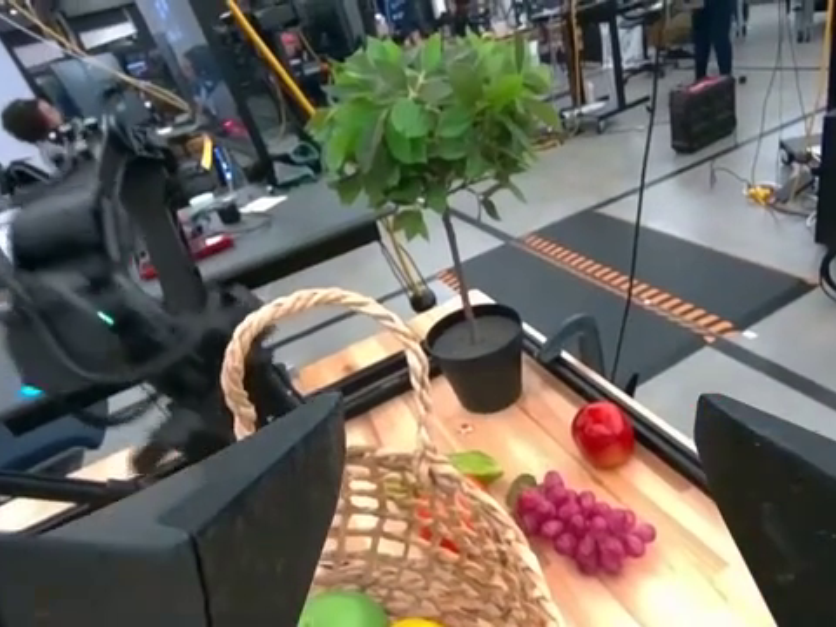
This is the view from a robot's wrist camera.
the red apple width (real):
2.2 inches
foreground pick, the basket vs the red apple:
the basket
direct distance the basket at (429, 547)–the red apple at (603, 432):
8.8 inches
